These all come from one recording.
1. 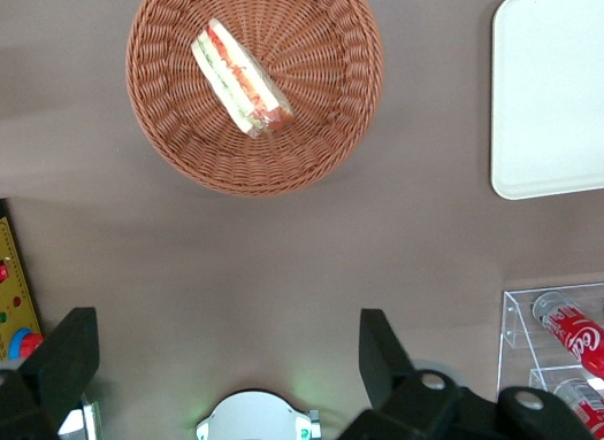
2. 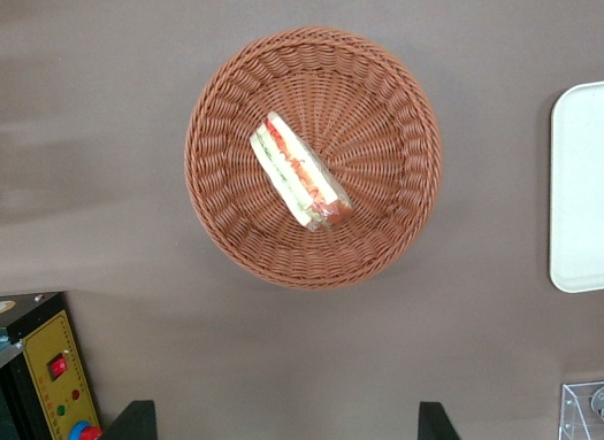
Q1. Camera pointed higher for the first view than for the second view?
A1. no

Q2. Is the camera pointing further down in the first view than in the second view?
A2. yes

